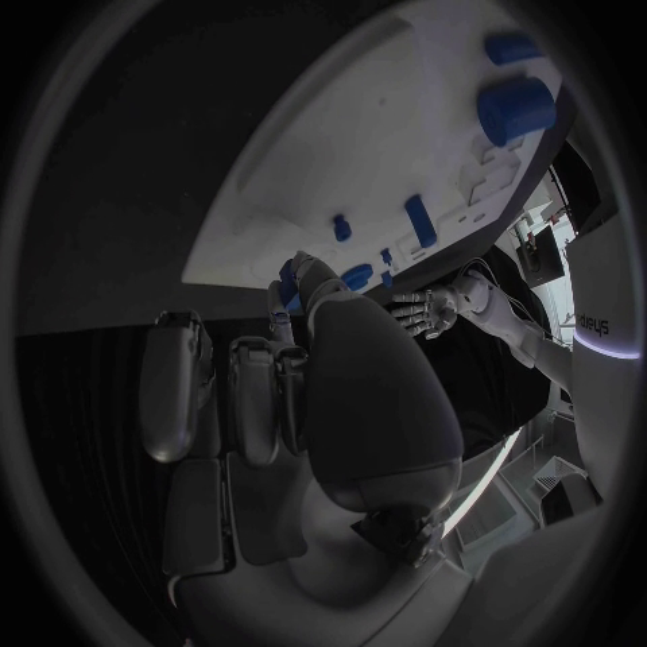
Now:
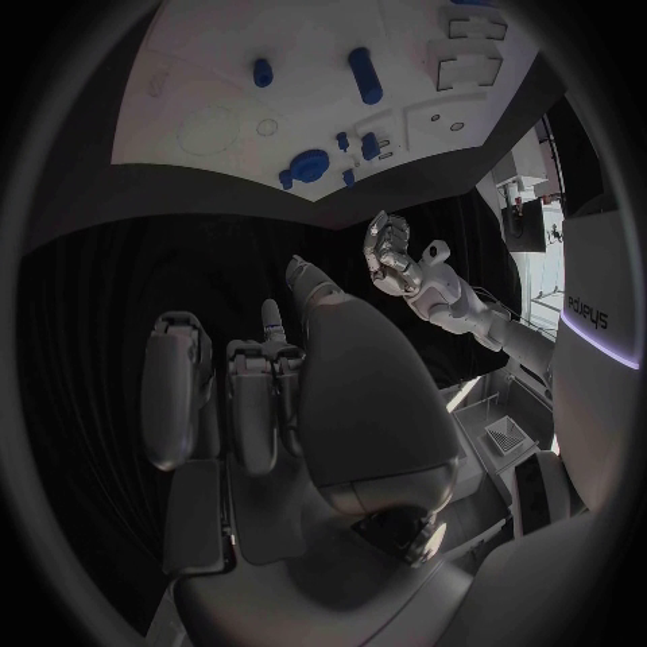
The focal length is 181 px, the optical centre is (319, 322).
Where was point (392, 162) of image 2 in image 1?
[424, 257]
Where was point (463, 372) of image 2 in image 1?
[504, 427]
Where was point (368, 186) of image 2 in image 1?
[401, 278]
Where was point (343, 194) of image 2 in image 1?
[380, 290]
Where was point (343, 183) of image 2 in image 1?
[380, 282]
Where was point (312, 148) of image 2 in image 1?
[360, 264]
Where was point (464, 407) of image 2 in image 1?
[509, 463]
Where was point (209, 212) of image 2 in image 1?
[262, 318]
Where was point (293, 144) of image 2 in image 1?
[345, 265]
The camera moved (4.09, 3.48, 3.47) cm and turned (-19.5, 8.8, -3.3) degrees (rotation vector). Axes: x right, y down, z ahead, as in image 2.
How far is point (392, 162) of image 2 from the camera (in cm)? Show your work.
Match in image 1: (424, 257)
Lens distortion: too large to triangulate
Depth ≈ 27.7 cm
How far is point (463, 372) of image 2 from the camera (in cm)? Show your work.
Match in image 1: (504, 427)
Lens distortion: too large to triangulate
Depth ≈ 115.7 cm
